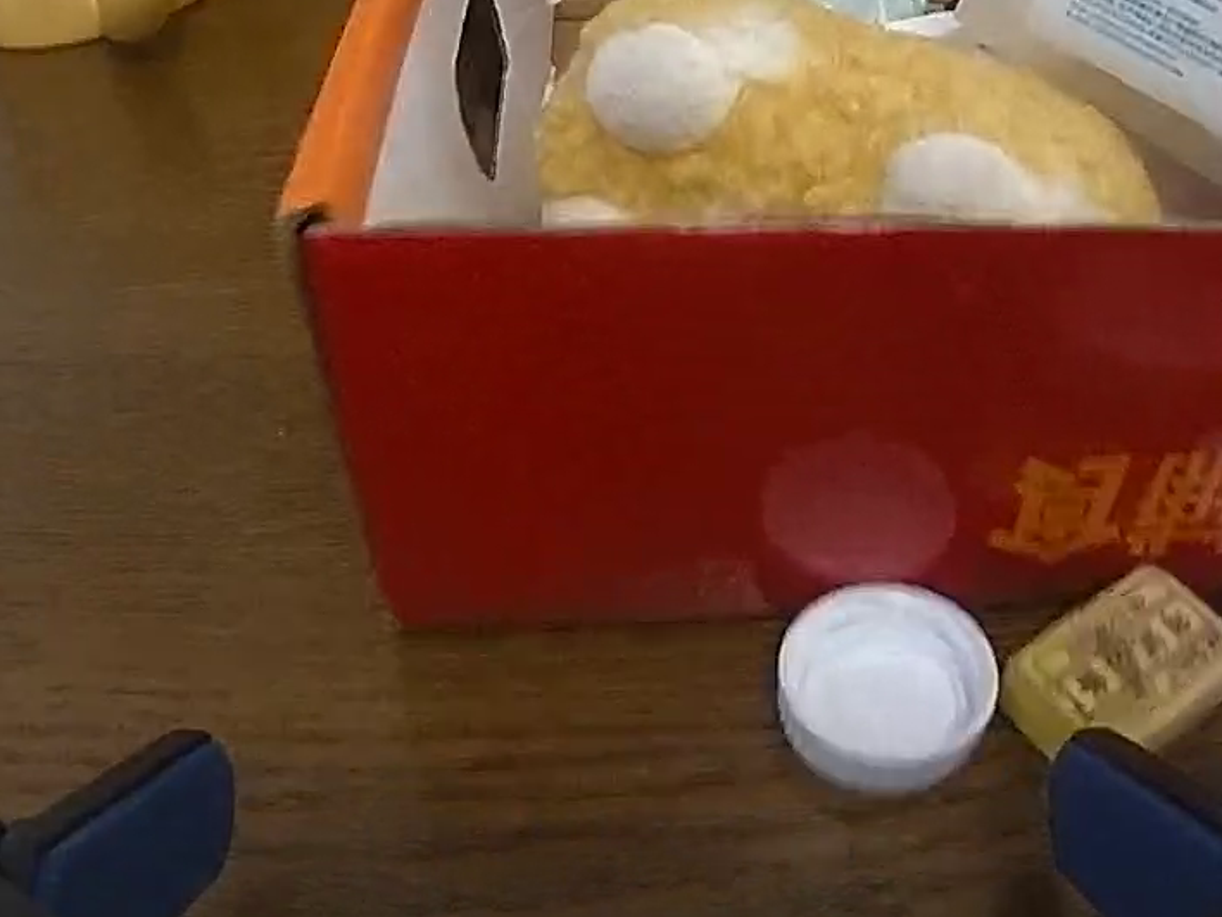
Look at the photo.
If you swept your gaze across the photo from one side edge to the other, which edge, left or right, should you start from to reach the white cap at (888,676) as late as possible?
left
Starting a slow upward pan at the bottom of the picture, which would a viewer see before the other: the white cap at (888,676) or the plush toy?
the white cap
